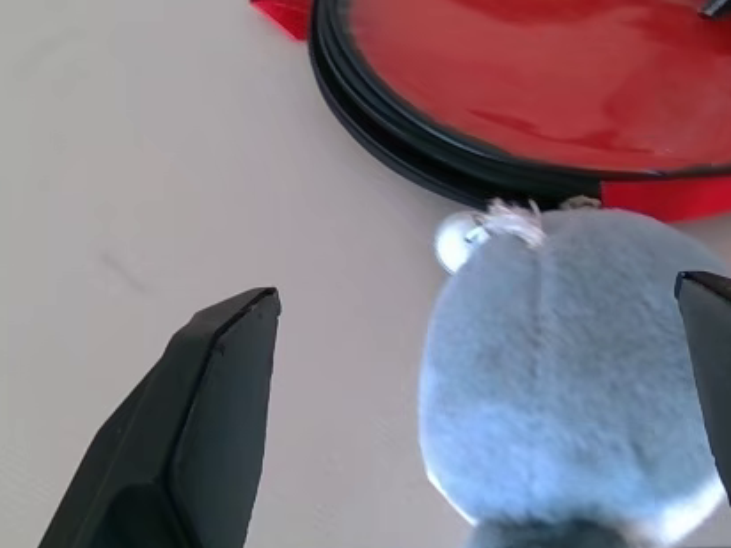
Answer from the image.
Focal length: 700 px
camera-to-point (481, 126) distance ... 9.3 inches
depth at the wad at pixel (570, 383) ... 5.5 inches
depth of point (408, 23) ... 10.3 inches
